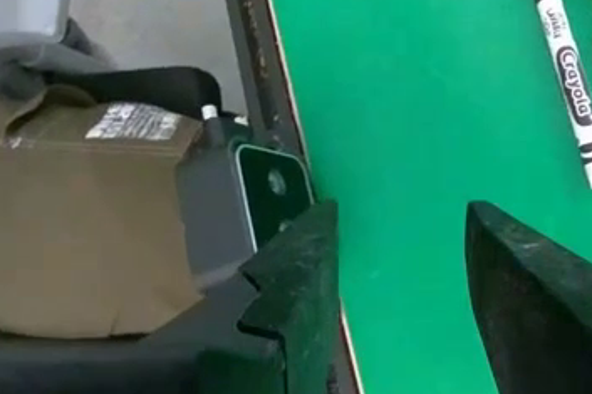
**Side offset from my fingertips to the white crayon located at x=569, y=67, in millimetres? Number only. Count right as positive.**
61

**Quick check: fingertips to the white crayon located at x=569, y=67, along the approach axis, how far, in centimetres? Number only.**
8.8

